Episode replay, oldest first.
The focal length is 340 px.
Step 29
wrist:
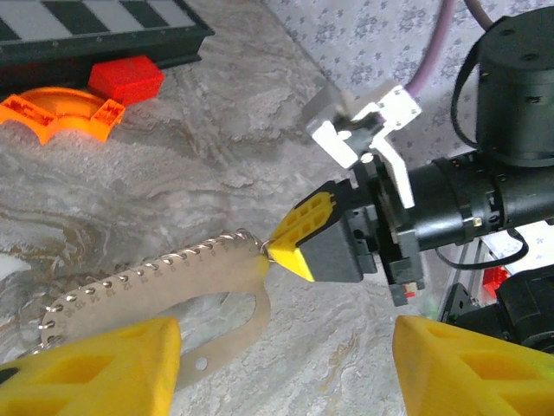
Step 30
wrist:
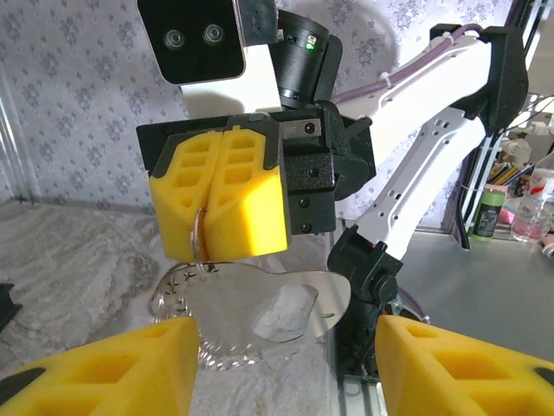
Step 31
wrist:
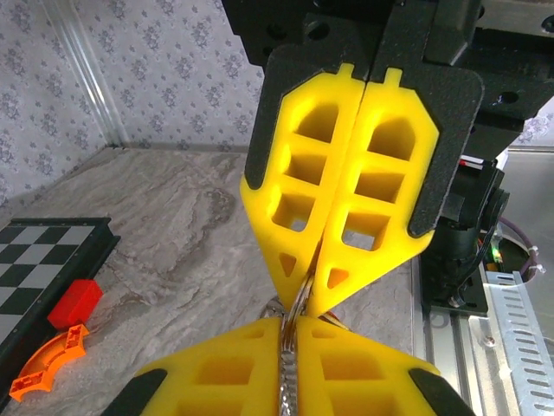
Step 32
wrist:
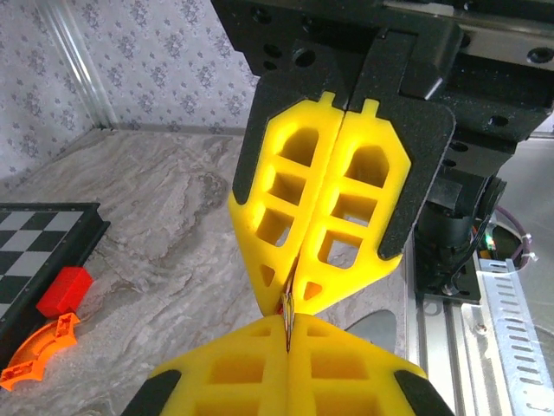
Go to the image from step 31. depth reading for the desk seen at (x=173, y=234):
22 in
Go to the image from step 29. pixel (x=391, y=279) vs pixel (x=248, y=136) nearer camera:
Pixel (x=391, y=279)
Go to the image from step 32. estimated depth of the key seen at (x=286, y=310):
4 in
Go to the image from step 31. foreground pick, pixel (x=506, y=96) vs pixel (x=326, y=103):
Pixel (x=326, y=103)
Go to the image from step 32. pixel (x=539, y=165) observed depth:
22 in
